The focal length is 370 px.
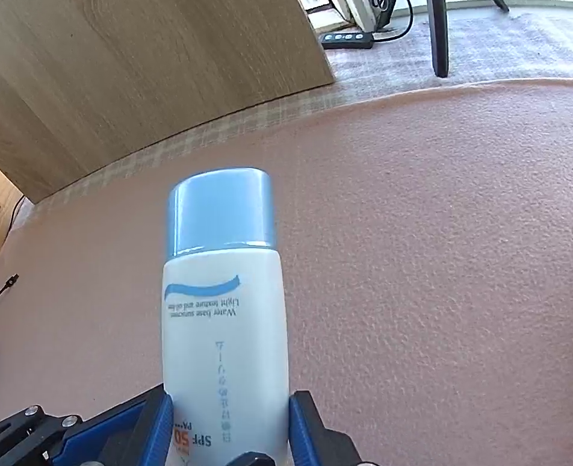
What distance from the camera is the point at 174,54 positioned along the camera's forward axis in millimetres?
370

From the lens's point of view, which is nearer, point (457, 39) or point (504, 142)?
point (504, 142)

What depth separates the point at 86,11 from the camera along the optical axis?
12.73 inches

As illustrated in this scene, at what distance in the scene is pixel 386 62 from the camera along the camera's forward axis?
37.0cm

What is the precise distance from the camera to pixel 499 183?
0.24 meters

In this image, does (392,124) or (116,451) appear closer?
(116,451)

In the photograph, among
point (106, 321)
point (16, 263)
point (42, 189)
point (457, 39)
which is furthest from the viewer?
point (42, 189)

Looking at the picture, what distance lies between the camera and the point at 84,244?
415 mm

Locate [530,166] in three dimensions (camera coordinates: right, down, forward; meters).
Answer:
(0.188, -0.060, 0.239)

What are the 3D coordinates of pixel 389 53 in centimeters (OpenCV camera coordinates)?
(12.2, -20.6, 37.8)

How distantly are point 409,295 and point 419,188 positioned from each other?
86mm

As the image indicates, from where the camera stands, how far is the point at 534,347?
0.18 m

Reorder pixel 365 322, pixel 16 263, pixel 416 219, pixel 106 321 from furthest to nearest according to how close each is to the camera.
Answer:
1. pixel 16 263
2. pixel 106 321
3. pixel 416 219
4. pixel 365 322

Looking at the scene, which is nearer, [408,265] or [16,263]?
[408,265]

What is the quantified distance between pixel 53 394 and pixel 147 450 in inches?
12.85

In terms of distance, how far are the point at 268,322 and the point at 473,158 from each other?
9.02 inches

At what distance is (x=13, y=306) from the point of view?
42.7cm

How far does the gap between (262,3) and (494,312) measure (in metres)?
0.33

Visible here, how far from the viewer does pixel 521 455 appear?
14.7 cm

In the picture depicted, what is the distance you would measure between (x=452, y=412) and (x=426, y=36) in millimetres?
392

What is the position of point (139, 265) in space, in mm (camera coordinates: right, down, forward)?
(-144, 29, 346)

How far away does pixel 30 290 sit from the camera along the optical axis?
424 mm

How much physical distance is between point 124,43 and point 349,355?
0.39 m
